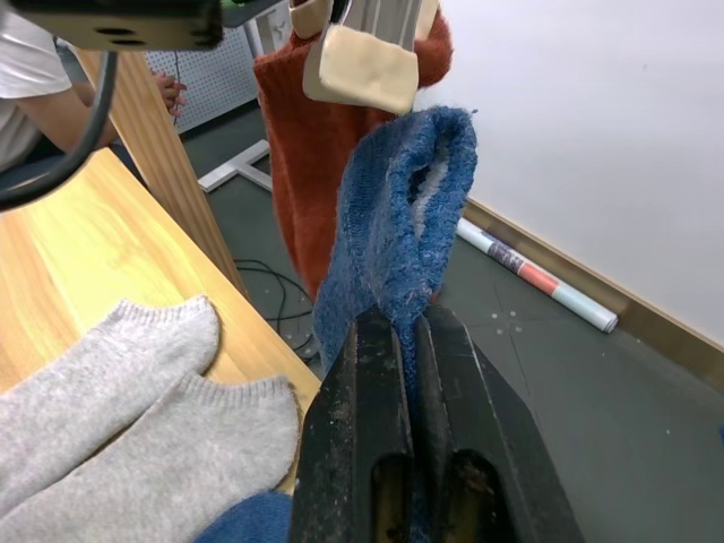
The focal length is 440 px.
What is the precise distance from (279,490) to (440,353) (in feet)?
0.64

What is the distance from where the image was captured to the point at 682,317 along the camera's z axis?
889 millimetres

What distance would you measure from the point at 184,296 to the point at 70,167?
191mm

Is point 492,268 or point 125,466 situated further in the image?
point 492,268

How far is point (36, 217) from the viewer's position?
1.365 feet

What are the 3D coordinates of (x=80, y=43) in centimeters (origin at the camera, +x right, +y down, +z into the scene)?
(-6.4, -5.1, 10.0)

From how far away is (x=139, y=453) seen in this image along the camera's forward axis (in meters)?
0.25

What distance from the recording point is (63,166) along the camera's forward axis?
0.477ft

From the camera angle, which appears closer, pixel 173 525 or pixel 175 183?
pixel 173 525

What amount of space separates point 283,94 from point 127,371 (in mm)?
223

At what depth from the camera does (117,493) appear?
0.23m

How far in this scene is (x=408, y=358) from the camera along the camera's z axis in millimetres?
79

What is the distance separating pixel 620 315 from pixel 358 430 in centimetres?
109.9

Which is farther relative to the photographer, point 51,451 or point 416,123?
point 51,451

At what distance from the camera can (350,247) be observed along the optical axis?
0.12 m

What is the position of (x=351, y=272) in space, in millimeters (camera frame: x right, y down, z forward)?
(-3, 1, 120)

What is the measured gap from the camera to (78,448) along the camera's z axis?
25.1 centimetres

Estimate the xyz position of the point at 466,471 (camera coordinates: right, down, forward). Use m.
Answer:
(0.014, 0.027, 0.059)

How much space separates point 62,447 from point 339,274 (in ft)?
0.75

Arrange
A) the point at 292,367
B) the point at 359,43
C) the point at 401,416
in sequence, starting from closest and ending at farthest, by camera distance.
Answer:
the point at 401,416
the point at 359,43
the point at 292,367

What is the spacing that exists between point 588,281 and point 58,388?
1.02 meters

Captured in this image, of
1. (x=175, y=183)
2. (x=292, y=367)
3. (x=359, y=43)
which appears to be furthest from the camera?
(x=175, y=183)

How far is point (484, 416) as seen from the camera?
0.06 metres
